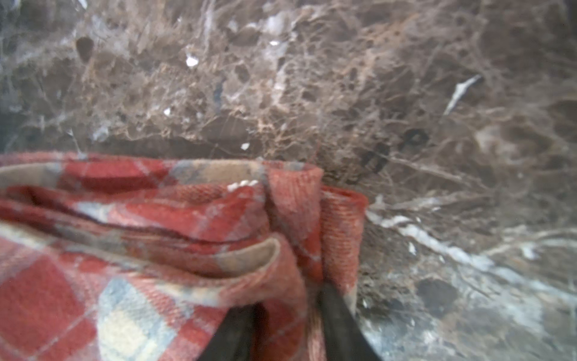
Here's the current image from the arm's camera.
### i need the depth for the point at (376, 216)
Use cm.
9.7

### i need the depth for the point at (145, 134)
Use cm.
12.7

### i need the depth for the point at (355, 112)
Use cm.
9.7

